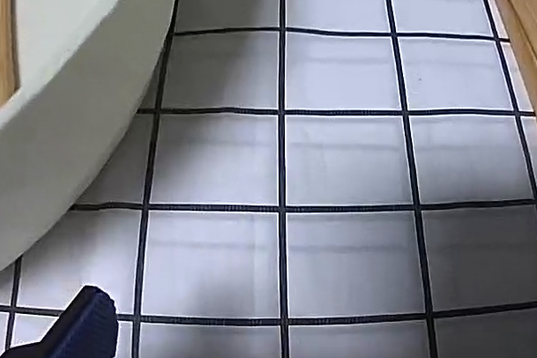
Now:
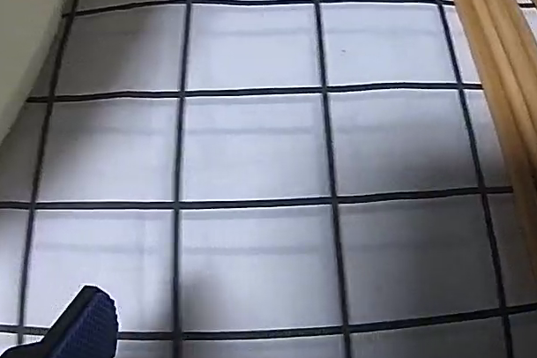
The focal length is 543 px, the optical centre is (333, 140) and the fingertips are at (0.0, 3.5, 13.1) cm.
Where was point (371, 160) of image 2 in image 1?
[446, 175]
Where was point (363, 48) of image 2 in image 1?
[435, 77]
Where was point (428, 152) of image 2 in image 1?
[492, 168]
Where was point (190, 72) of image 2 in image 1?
[286, 93]
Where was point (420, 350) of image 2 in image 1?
[488, 333]
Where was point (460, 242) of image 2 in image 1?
[520, 245]
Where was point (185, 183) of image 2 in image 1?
[288, 190]
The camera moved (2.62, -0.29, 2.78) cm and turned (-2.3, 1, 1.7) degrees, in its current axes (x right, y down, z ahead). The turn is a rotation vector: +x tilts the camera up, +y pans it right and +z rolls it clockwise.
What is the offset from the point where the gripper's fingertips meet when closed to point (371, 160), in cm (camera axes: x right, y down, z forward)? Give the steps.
Same point in image 1: (446, 175)
Lens distortion: small
Without the rotation = (446, 175) rotated by (2.3, -1, -1.7) degrees = (437, 150)
Shift in x = 437 - 371 = 66 px
Pixels from centre = 437 - 333 = 104 px
Depth = (focal length * move right - pixels from centre * move ahead) / shift = (543 * 2.62 - 104 * 2.78) / 66 = (1422.66 - 289.12) / 66 = 1133.54 / 66 = 17.2 cm
Right of the camera = (x - centre x) * depth / focal length = (371 - 333) * 17.2 / 543 = 1.2 cm
Down from the camera = (y - centre y) * depth / focal length = (160 - 140) * 17.2 / 543 = 0.6 cm
From the fingertips = (right, down, depth) - fingertips = (1.2, 0.6, 17.2) - (0.0, 3.5, 13.1) = (1.2, -2.9, 4.1) cm
Between the fingers? no
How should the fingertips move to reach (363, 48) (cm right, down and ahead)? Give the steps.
Same point in image 1: (435, 77)
Lens distortion: small
Without the rotation = (435, 77) rotated by (2.3, -1, -1.7) degrees = (424, 52)
Shift in x = 424 - 363 = 61 px
Pixels from centre = 424 - 333 = 91 px
Depth = (focal length * move right - pixels from centre * move ahead) / shift = (543 * 2.62 - 91 * 2.78) / 61 = (1422.66 - 252.98) / 61 = 1169.68 / 61 = 19.2 cm
Right of the camera = (x - centre x) * depth / focal length = (363 - 333) * 19.2 / 543 = 1.1 cm
Down from the camera = (y - centre y) * depth / focal length = (48 - 140) * 19.2 / 543 = -3.3 cm
From the fingertips = (right, down, depth) - fingertips = (1.1, -3.3, 19.2) - (0.0, 3.5, 13.1) = (1.1, -6.8, 6.1) cm
Between the fingers? no
